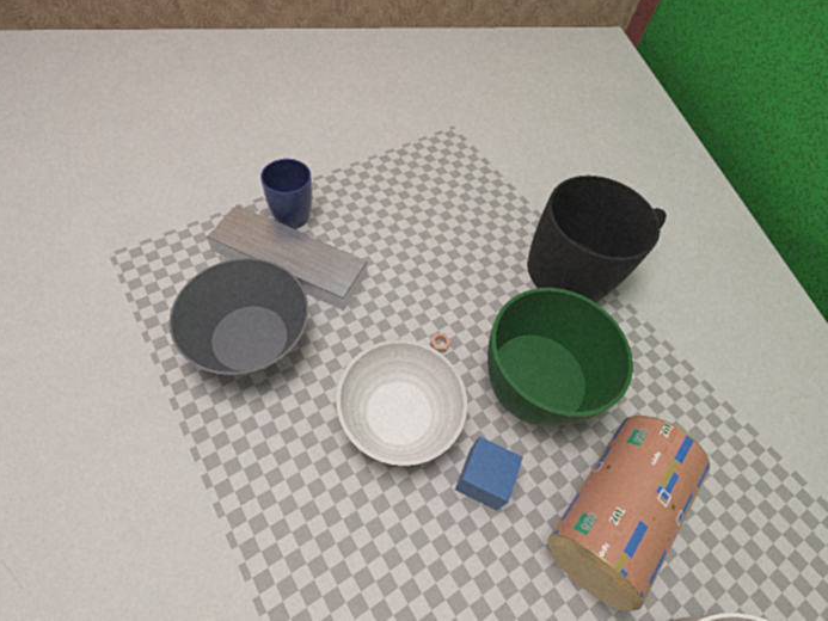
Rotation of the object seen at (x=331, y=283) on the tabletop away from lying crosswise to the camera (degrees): 24
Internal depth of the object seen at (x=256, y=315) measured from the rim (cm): 4
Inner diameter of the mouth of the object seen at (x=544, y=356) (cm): 11
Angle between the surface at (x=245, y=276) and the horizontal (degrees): 65
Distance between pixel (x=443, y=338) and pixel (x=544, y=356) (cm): 9
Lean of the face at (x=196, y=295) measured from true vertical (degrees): 24
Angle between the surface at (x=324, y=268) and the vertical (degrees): 90
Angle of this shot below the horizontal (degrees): 58
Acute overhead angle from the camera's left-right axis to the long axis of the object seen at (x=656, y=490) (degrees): 50
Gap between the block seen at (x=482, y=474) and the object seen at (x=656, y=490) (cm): 3
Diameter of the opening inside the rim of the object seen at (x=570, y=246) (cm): 9
